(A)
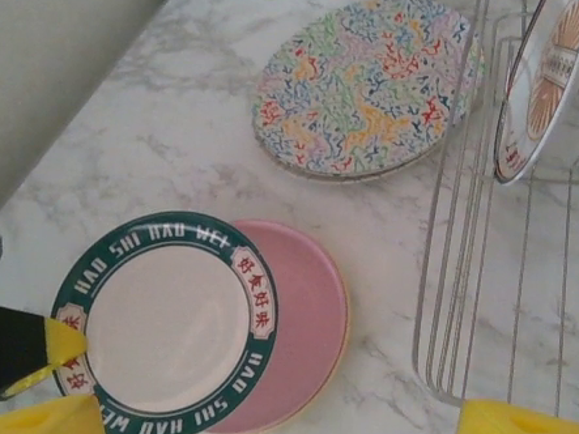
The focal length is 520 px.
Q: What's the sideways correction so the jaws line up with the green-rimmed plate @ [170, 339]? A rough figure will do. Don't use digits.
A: Three inches left
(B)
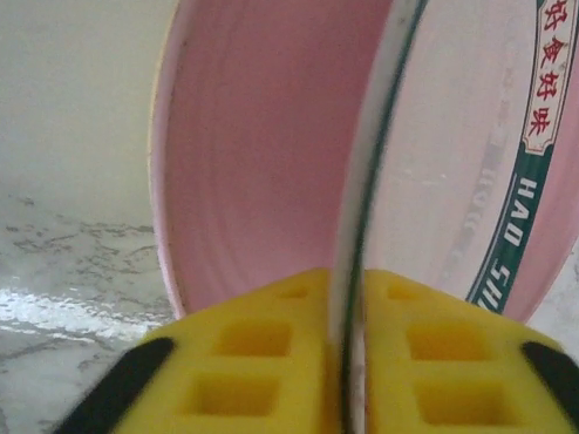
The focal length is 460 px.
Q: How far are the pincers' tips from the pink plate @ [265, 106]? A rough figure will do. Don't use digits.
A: Two inches
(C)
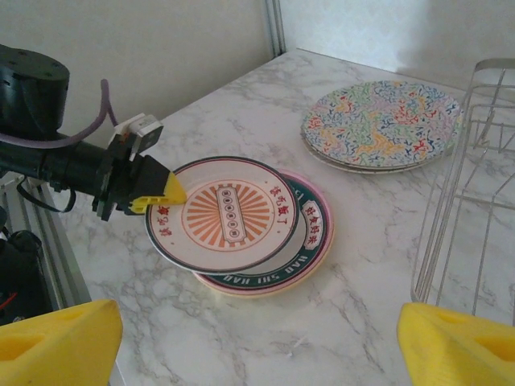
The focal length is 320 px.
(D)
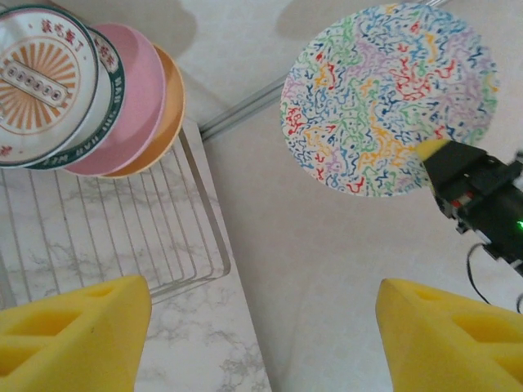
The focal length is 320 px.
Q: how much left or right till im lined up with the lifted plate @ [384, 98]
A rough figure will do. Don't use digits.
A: Six inches right
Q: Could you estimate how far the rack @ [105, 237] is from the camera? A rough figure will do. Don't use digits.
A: Eighteen inches
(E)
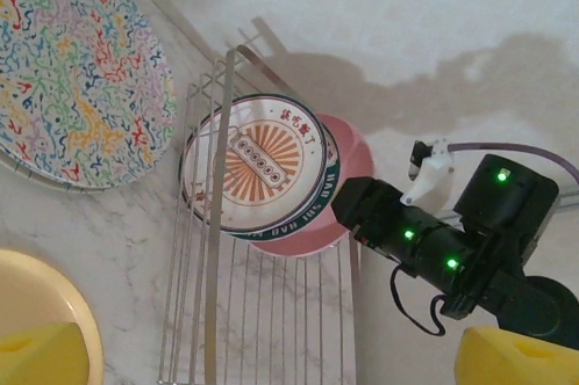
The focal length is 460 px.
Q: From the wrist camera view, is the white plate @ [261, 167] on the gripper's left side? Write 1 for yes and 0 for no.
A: 1
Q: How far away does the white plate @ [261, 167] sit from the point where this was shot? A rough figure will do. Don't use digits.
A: Twenty-one inches
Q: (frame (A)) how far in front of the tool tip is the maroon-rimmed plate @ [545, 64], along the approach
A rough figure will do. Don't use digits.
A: Fifteen inches
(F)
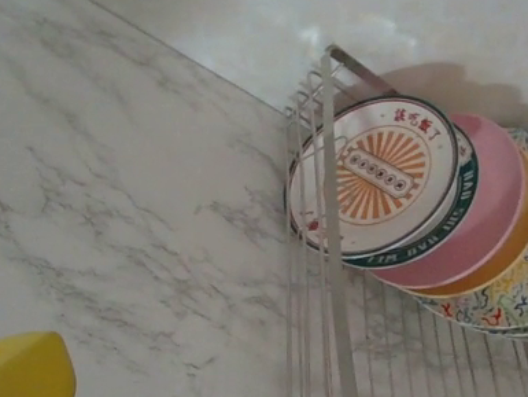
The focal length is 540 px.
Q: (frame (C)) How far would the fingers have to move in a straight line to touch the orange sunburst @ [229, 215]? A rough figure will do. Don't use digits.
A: Eleven inches
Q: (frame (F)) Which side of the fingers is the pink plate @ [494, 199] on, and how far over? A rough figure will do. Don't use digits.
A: Five inches right
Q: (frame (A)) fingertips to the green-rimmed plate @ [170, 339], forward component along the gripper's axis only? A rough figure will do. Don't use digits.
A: Ten inches
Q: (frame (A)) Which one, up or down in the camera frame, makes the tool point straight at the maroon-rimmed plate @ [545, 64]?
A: Up
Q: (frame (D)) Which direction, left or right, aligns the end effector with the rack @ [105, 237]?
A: Left
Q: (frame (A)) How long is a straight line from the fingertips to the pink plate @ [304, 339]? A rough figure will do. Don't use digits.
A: Fourteen inches
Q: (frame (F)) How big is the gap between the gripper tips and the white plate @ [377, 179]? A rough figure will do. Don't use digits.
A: Sixteen inches
